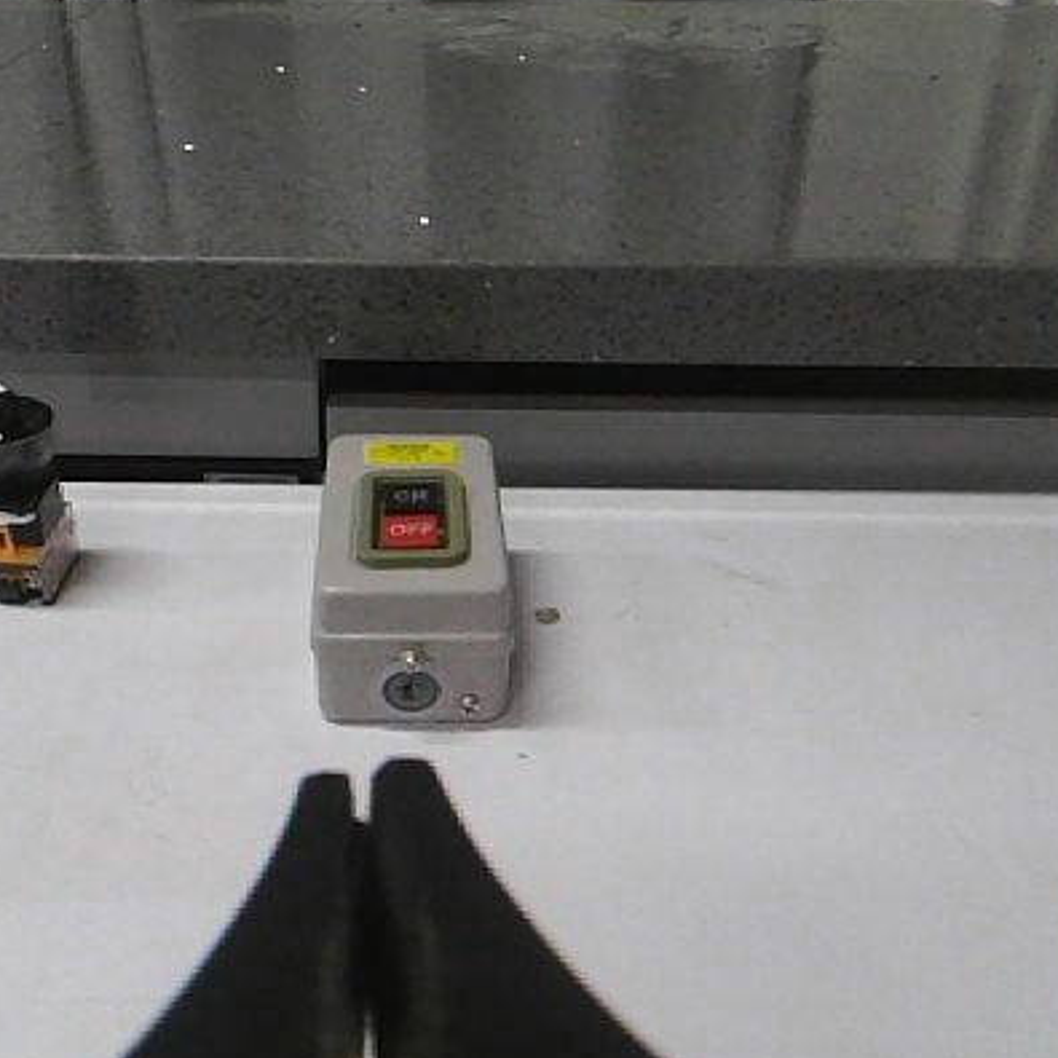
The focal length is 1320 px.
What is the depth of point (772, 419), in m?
0.508
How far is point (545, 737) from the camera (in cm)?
38.8
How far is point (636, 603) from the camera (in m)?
0.450
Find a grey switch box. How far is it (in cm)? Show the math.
Pixel: (413, 579)
Endpoints: (317, 578), (510, 578)
Size in the image = 510 - 317 = 193 px
Actual size: about 5.5 cm
Distance = focal length * actual size / size in the image = 1320 * 5.5 / 193 = 37.6 cm
